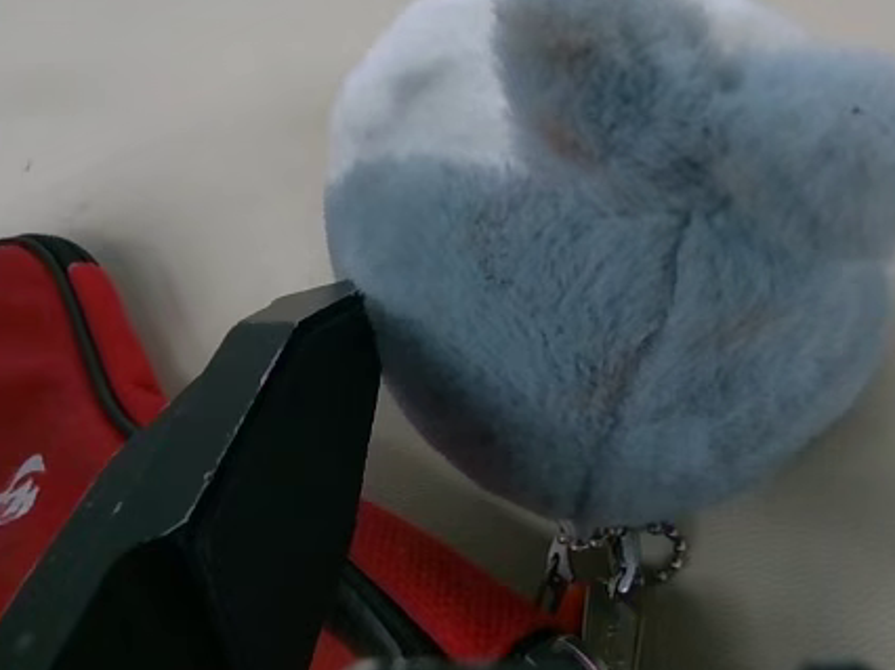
What's the fluffy grey-white pompom at (616, 238)'s width? 70 mm
